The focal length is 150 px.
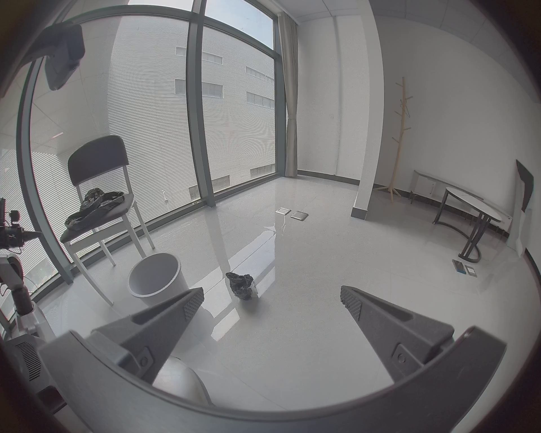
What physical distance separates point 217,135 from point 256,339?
1767 millimetres

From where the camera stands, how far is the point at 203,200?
147.6cm

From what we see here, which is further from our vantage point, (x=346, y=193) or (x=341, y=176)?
(x=341, y=176)

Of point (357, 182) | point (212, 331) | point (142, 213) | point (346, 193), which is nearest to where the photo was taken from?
point (212, 331)

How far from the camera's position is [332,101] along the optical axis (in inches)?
71.17

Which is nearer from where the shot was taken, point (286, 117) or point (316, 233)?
point (316, 233)

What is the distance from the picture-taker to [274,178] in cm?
238.9

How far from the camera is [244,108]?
1.60 meters

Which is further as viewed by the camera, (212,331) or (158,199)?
(158,199)

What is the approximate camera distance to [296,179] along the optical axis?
2.34m

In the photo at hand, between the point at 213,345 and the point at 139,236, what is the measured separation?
109.2cm

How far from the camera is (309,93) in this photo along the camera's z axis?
1.92 metres

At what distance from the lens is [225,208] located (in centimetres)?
143.7

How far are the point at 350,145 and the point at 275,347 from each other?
2.56 m

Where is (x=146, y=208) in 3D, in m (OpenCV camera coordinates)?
(-1.094, -0.071, 1.053)

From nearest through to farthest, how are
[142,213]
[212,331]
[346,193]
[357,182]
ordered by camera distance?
[212,331] → [142,213] → [346,193] → [357,182]

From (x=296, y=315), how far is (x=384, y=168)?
2331mm

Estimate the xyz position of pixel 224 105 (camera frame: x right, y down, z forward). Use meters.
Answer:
(-0.514, -1.258, 1.365)

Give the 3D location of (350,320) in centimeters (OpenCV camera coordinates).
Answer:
(33.8, 43.8, 48.3)

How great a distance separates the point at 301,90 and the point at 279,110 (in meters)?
0.56

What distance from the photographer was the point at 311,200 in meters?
1.59

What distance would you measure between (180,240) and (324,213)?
4.092ft

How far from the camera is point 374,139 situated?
2.937 feet
